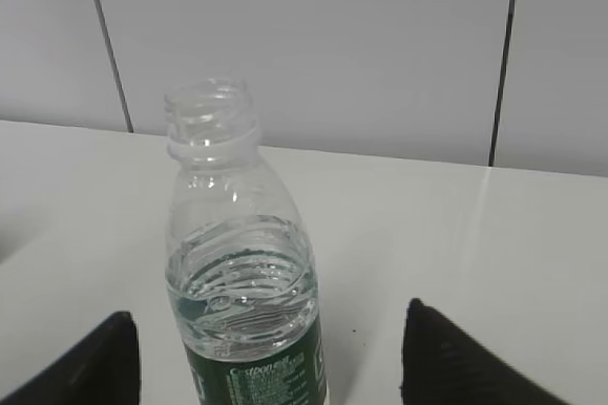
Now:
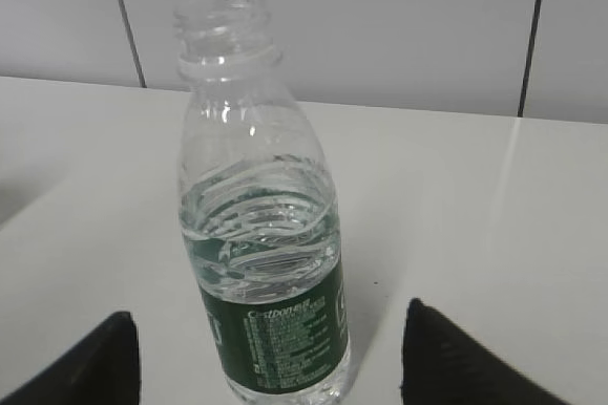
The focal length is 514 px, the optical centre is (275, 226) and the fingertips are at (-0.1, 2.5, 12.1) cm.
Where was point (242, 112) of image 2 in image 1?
[225, 185]
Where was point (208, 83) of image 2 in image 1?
[196, 161]
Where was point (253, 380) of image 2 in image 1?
out of view
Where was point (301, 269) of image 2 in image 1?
[282, 327]
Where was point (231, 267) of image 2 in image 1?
[214, 326]
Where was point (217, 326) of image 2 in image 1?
[201, 382]
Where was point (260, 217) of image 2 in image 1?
[243, 275]
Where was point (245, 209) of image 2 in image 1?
[229, 268]
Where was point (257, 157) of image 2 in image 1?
[240, 220]
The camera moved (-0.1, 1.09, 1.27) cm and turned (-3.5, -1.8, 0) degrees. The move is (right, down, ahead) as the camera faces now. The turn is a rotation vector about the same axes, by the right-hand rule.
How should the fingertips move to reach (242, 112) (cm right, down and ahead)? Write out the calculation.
Same point in image 1: (225, 185)
Lens distortion: small
Without the rotation = (225, 185) rotated by (3.5, 1.8, 0) degrees = (241, 153)
Disparity in y = 153 − 112 = 41 px
Pixels from centre = 153 − 226 = -73 px
Depth = (focal length × move down − pixels from centre × move ahead) ÷ disparity = (514 × 1.09 − (-73) × 1.27) ÷ 41 = (560.26 − (-92.71)) ÷ 41 = 652.97 ÷ 41 = 15.9 cm
Right of the camera = (x − centre x) × depth ÷ focal length = (242 − 275) × 15.9 ÷ 514 = -1.0 cm
Down from the camera = (y − centre y) × depth ÷ focal length = (112 − 226) × 15.9 ÷ 514 = -3.5 cm
From the fingertips = (right, down, depth) − fingertips = (-1.0, -3.5, 15.9) − (-0.1, 2.5, 12.1) = (-0.9, -6.0, 3.8) cm
Would the fingertips close on that exact spot? no
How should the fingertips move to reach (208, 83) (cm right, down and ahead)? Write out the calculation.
Same point in image 1: (196, 161)
Lens distortion: small
Without the rotation = (196, 161) rotated by (3.5, 1.8, 0) degrees = (212, 129)
Disparity in y = 129 − 83 = 46 px
Pixels from centre = 129 − 226 = -97 px
Depth = (focal length × move down − pixels from centre × move ahead) ÷ disparity = (514 × 1.09 − (-97) × 1.27) ÷ 46 = (560.26 − (-123.19)) ÷ 46 = 683.45 ÷ 46 = 14.9 cm
Right of the camera = (x − centre x) × depth ÷ focal length = (208 − 275) × 14.9 ÷ 514 = -1.9 cm
Down from the camera = (y − centre y) × depth ÷ focal length = (83 − 226) × 14.9 ÷ 514 = -4.1 cm
From the fingertips = (right, down, depth) − fingertips = (-1.9, -4.1, 14.9) − (-0.1, 2.5, 12.1) = (-1.8, -6.6, 2.8) cm
Would the fingertips close on that exact spot? no
